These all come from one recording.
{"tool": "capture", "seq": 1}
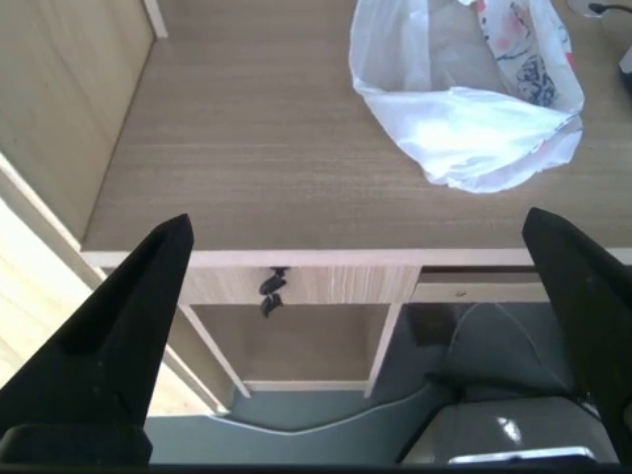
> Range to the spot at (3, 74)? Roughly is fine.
29 centimeters
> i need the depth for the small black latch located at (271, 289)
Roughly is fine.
41 centimeters
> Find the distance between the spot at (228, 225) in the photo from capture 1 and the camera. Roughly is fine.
39 centimeters
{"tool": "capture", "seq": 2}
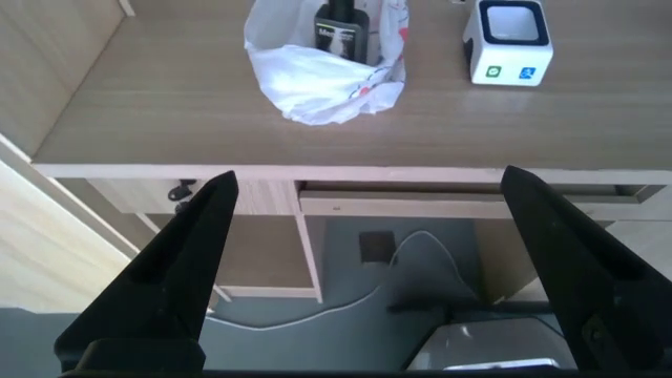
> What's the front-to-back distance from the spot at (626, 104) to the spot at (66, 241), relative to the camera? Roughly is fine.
11 centimeters
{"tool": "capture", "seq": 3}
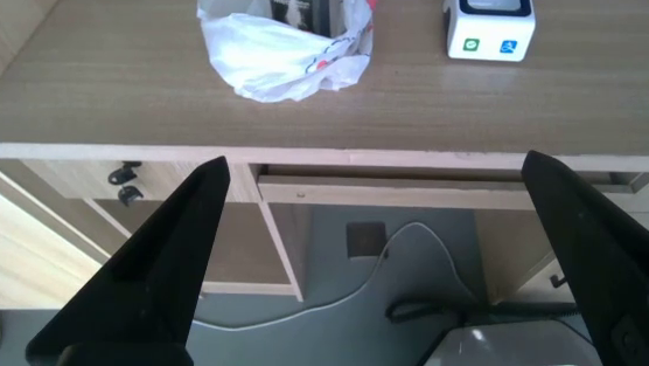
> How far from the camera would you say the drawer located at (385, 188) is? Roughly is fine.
51 centimeters
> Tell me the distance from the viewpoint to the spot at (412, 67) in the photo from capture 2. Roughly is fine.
51 centimeters
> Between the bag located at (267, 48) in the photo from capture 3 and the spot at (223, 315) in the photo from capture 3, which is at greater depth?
The spot at (223, 315) in the photo from capture 3
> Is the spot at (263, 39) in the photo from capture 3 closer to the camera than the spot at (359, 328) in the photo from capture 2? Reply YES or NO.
YES
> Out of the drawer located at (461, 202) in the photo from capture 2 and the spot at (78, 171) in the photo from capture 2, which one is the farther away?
The drawer located at (461, 202) in the photo from capture 2
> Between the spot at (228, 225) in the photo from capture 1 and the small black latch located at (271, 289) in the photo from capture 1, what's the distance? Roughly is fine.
7 centimeters
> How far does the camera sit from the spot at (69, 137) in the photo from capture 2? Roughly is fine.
44 centimeters
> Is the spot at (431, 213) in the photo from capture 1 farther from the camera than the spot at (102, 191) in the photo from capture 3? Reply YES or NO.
NO
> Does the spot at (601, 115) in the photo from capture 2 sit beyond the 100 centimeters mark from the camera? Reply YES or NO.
NO
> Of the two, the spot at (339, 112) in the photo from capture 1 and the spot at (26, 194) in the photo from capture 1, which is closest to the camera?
The spot at (26, 194) in the photo from capture 1
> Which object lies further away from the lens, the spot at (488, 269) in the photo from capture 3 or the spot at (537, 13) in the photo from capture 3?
The spot at (488, 269) in the photo from capture 3
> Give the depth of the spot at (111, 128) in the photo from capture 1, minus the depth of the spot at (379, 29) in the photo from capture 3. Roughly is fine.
-8 centimeters
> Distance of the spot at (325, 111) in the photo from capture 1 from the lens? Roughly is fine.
48 centimeters
